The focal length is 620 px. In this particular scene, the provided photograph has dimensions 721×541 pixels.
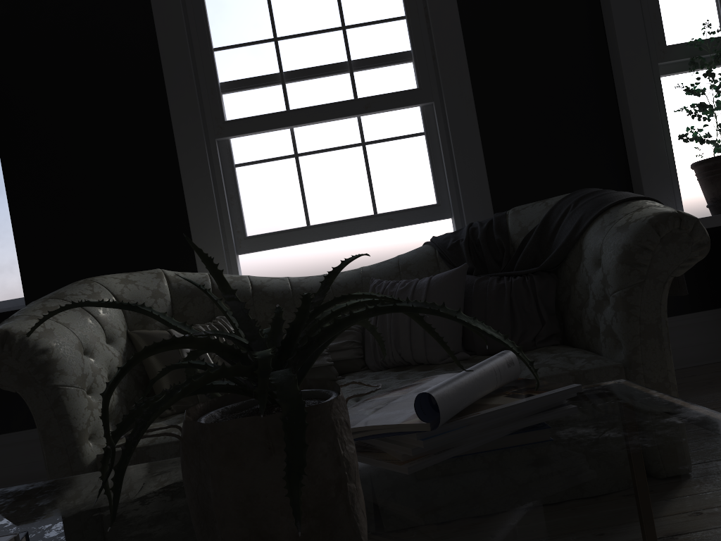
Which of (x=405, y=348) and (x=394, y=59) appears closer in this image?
(x=405, y=348)

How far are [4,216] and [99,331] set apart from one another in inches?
83.7

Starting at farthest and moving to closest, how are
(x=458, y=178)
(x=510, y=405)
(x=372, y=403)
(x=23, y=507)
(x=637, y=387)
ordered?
(x=458, y=178), (x=637, y=387), (x=23, y=507), (x=372, y=403), (x=510, y=405)

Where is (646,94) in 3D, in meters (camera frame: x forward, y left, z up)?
(3.83, -1.76, 1.15)

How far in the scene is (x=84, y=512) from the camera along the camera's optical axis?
107 centimetres

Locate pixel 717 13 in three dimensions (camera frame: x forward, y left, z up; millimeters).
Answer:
(3893, -2224, 1683)

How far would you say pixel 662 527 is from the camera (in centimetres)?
65

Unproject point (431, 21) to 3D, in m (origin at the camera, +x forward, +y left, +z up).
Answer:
(3.82, -0.43, 1.60)

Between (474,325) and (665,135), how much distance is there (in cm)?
379

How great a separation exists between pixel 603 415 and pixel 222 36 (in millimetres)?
3510

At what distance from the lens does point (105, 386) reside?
8.40 feet

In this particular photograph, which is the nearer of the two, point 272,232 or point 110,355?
point 110,355

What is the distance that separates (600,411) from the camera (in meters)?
1.15

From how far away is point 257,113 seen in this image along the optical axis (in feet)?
12.7

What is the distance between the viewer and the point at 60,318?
2561 mm

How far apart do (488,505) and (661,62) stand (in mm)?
3874

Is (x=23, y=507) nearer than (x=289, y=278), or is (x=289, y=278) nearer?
(x=23, y=507)

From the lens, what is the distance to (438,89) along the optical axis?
3.87 metres

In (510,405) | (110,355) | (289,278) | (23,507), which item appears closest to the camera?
(510,405)

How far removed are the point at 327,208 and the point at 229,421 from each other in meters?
3.35

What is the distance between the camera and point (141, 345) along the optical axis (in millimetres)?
2873

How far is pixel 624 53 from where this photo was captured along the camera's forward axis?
3833mm

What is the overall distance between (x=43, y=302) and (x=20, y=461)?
1786 mm
